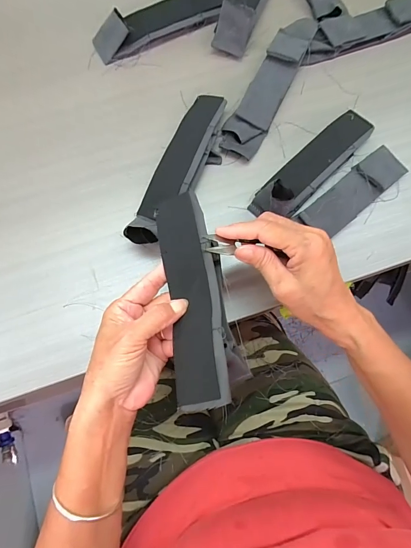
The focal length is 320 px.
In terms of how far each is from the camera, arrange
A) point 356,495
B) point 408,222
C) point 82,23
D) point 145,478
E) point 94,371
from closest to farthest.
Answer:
point 94,371, point 356,495, point 145,478, point 408,222, point 82,23

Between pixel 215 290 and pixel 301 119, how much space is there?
0.29 metres

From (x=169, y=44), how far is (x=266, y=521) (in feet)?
1.84

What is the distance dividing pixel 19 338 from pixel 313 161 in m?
0.40

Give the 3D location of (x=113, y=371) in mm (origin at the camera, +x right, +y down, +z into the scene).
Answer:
(-71, 76, 248)

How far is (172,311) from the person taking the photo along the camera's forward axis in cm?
26.7

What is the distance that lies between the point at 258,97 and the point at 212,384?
358mm

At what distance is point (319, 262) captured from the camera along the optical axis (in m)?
0.26

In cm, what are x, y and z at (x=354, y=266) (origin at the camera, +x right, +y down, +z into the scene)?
(17.5, -0.9, 37.4)

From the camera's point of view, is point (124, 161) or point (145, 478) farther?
point (124, 161)

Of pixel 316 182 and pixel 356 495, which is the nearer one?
pixel 356 495

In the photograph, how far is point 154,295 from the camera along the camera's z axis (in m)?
0.29

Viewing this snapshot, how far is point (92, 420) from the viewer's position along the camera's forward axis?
248 millimetres

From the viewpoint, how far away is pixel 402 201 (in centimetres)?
39.5

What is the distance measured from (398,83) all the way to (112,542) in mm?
610

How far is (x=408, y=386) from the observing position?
0.26 m

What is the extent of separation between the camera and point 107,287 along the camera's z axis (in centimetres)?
36.4

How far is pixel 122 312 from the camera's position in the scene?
0.28m

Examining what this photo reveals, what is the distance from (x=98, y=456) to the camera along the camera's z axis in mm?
252

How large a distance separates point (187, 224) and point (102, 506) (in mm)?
241

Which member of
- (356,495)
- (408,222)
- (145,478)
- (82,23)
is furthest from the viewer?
(82,23)

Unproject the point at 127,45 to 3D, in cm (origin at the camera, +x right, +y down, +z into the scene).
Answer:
(-10.6, -31.1, 43.2)

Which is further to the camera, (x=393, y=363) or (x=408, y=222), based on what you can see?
(x=408, y=222)
